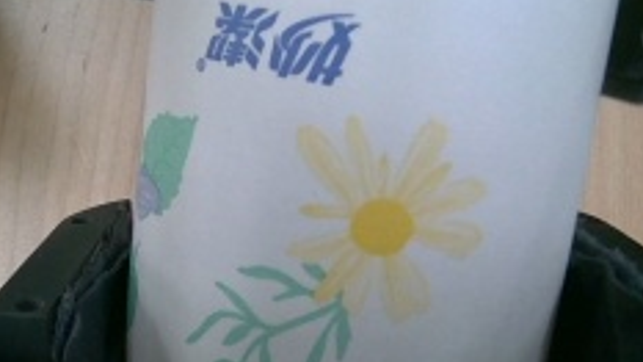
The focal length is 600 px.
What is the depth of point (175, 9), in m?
0.07
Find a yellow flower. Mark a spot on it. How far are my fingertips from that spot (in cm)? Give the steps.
Where the fingertips would meet: at (318, 245), depth ≈ 11.2 cm
Yellow flower: at (393, 205), depth ≈ 6.5 cm
Ahead = object depth - fingertip depth = 6.5 - 11.2 = -4.7 cm
Right of the fingertips ≈ 0.4 cm
Down from the fingertips ≈ -0.5 cm
Straight-line distance = √(ahead² + right² + down²) = √((-4.7)² + 0.4² + (-0.5)²) = 4.7 cm
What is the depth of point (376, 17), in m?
0.06
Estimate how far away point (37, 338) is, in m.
0.07
